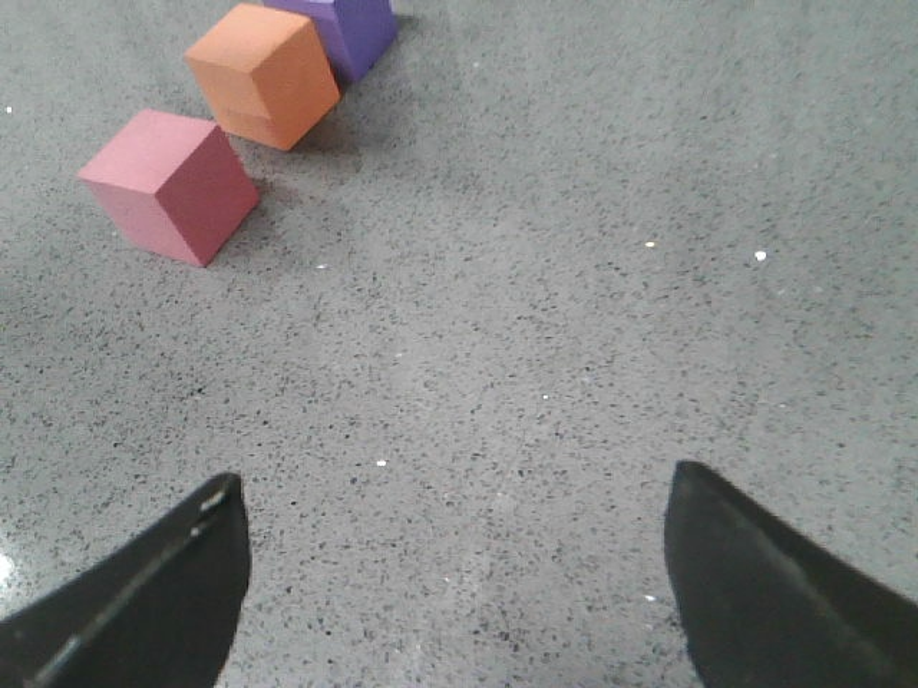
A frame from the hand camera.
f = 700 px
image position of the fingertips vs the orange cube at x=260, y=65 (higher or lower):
Lower.
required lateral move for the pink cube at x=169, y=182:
Left.
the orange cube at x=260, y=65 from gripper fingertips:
0.382 m.
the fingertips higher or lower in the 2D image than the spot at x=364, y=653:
Higher.
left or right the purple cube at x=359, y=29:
Left.
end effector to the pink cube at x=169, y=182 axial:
0.282 m.
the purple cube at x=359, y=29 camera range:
0.486 m.
